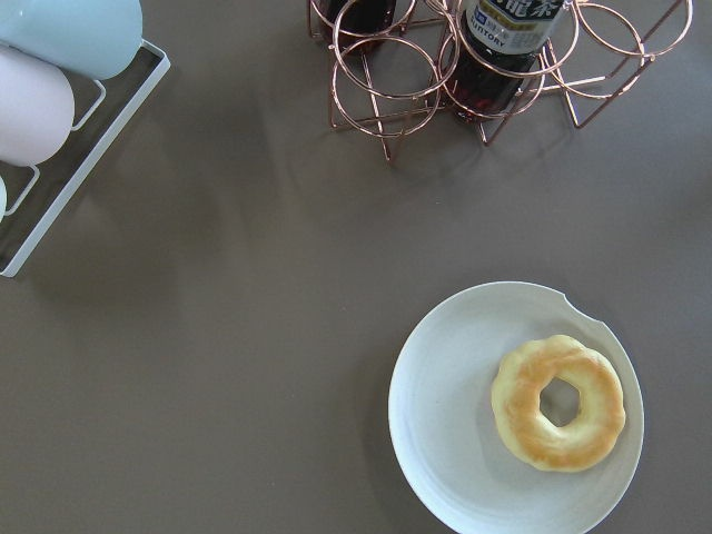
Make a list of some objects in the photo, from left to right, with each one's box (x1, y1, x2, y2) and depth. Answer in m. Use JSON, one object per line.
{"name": "light blue cup", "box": [0, 0, 142, 80], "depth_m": 0.346}
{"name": "white cup rack", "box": [0, 40, 170, 277], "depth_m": 0.422}
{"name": "pale pink cup", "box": [0, 46, 75, 167], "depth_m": 0.338}
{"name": "white cup rack", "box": [306, 0, 693, 161], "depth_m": 0.483}
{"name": "white plate", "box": [388, 281, 644, 534], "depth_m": 0.410}
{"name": "dark glass bottle", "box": [447, 0, 564, 121], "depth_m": 0.363}
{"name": "ring-shaped bread", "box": [492, 335, 625, 472], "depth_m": 0.391}

